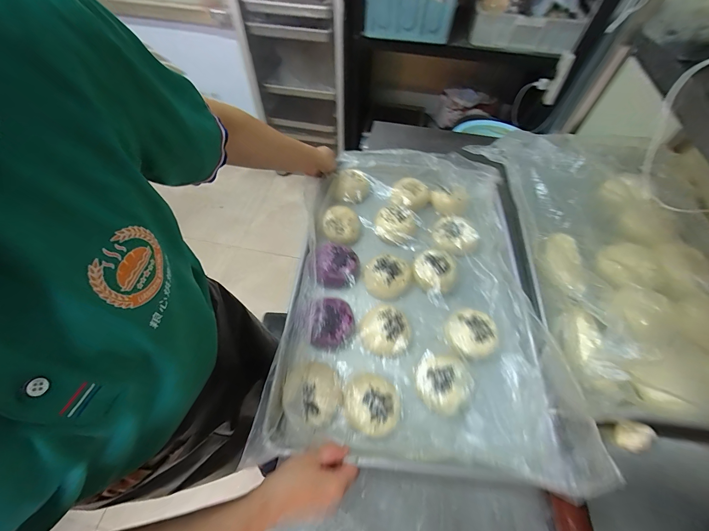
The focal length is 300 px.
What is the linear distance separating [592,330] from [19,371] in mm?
689

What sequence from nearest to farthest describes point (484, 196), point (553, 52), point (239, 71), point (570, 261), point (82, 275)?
point (82, 275) → point (570, 261) → point (484, 196) → point (553, 52) → point (239, 71)

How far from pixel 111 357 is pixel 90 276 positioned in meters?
0.057

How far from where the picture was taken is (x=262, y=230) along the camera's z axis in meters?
1.815

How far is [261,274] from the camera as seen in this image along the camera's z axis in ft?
5.414

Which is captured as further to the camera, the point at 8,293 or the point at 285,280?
the point at 285,280

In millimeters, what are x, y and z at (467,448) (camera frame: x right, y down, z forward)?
(162, 261, 427)

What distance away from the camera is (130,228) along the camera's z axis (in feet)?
0.650

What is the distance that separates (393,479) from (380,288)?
0.943 feet

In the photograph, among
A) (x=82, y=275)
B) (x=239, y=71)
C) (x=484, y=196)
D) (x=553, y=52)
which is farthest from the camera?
(x=239, y=71)

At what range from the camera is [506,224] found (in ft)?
2.067

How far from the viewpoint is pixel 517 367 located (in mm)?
466

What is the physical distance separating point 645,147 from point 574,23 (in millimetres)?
859

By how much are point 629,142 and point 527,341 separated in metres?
0.629

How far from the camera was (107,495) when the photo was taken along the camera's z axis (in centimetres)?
35.1

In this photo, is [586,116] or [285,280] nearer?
[586,116]

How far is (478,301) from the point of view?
0.533 metres

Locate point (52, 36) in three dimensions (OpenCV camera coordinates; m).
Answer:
(-0.158, -0.120, 0.157)

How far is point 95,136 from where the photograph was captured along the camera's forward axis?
173 mm

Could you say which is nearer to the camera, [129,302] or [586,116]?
[129,302]

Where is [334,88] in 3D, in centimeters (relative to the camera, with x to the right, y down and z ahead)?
(-10.7, -92.6, 156.6)

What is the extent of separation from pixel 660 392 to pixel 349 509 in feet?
1.466

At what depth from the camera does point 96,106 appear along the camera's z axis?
0.173 m
